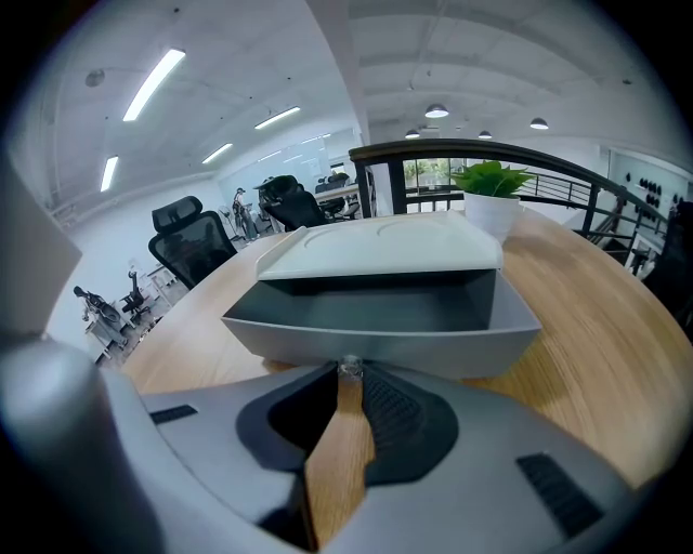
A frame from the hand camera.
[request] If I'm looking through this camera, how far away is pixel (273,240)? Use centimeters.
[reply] It's 60.2 cm away.
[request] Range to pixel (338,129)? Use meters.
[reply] The camera is 3.361 m from pixel (338,129).
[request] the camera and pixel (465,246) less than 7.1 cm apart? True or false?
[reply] False
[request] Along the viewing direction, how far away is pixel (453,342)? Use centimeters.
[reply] 10.3 cm, roughly.
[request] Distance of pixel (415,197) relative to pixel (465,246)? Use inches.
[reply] Around 25.1 in, point to point.
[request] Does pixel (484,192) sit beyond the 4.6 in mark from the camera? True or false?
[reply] True
